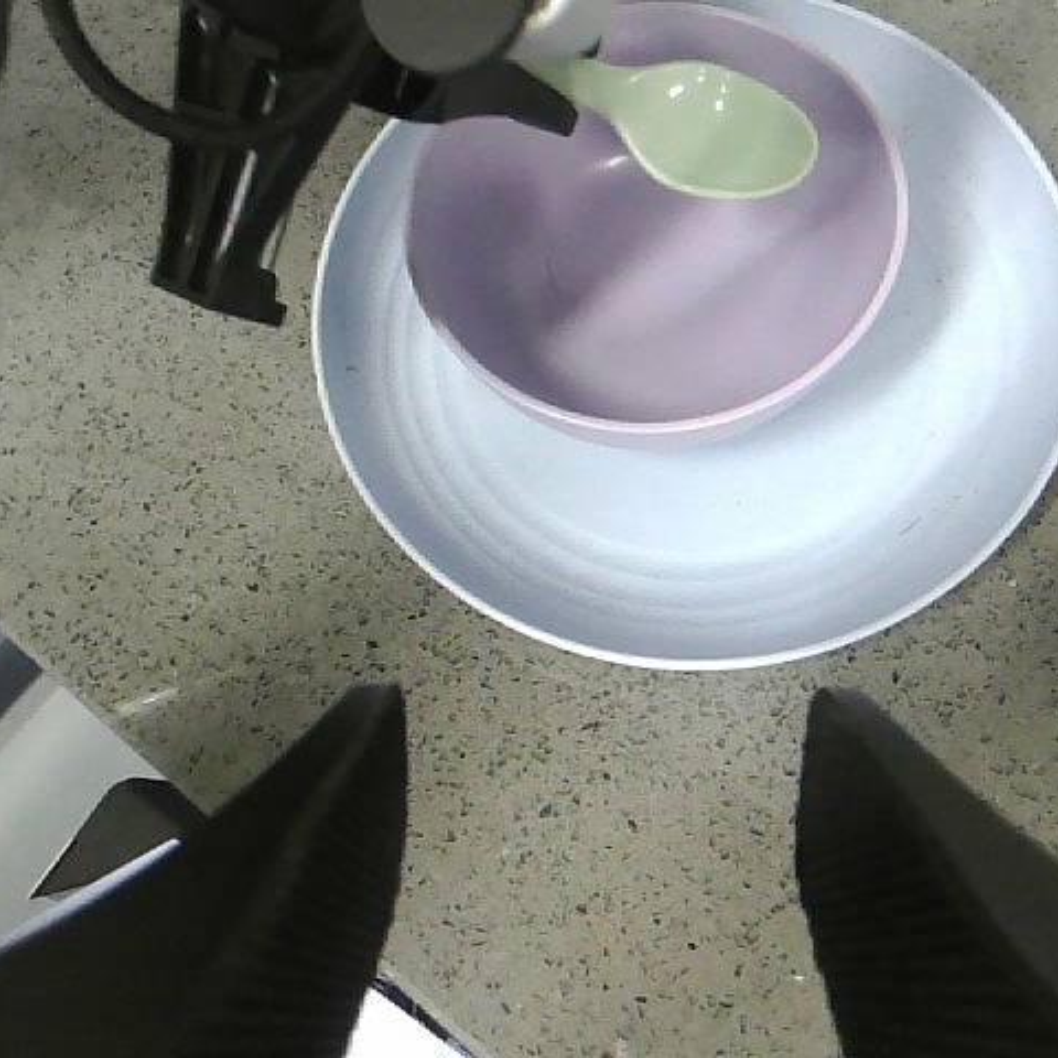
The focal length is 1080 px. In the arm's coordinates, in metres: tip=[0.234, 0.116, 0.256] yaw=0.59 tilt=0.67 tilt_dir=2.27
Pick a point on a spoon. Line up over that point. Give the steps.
Spoon: at (715, 133)
Where the gripper would land: (650, 799)
Gap right in the image ≈ 0.018 m
Gap up in the image ≈ 0.165 m
Image right, in the arm's axes = (cos(yaw), sin(yaw)) = (cos(0.59), sin(0.59)) = (0.831, 0.556)
Image up, in the arm's axes = (-sin(yaw), cos(yaw)) = (-0.556, 0.831)
Move = gap right * image right + gap up * image up = 0.018 * (0.831, 0.556) + 0.165 * (-0.556, 0.831) = (-0.077, 0.147) m
Goal = tip + move = (0.234, 0.116) + (-0.077, 0.147) = (0.157, 0.263) m
Length of the move = sqrt((-0.077)^2 + 0.147^2) = 0.166 m
Lined up before moving (within 0.02 m)? 0.166 >= 0.02, so no
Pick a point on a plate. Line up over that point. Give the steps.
Plate: at (783, 541)
Where the gripper would land: (650, 799)
Gap right in the image ≈ 0.039 m
Gap up in the image ≈ 0.073 m
Image right, in the arm's axes = (cos(yaw), sin(yaw)) = (cos(0.59), sin(0.59)) = (0.831, 0.556)
Image up, in the arm's axes = (-sin(yaw), cos(yaw)) = (-0.556, 0.831)
Move = gap right * image right + gap up * image up = 0.039 * (0.831, 0.556) + 0.073 * (-0.556, 0.831) = (-0.008, 0.082) m
Goal = tip + move = (0.234, 0.116) + (-0.008, 0.082) = (0.226, 0.198) m
Length of the move = sqrt((-0.008)^2 + 0.082^2) = 0.082 m
Lined up before moving (within 0.02 m)? 0.082 >= 0.02, so no
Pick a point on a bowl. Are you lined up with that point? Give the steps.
Bowl: at (642, 314)
Where the gripper would land: (650, 799)
Gap right in the image ≈ -0.003 m
Gap up in the image ≈ 0.146 m
Image right, in the arm's axes = (cos(yaw), sin(yaw)) = (cos(0.59), sin(0.59)) = (0.831, 0.556)
Image up, in the arm's axes = (-sin(yaw), cos(yaw)) = (-0.556, 0.831)
Move = gap right * image right + gap up * image up = -0.003 * (0.831, 0.556) + 0.146 * (-0.556, 0.831) = (-0.084, 0.120) m
Goal = tip + move = (0.234, 0.116) + (-0.084, 0.120) = (0.150, 0.236) m
Length of the move = sqrt((-0.084)^2 + 0.120^2) = 0.146 m
Lined up (within 0.02 m)? 0.146 >= 0.02, so no
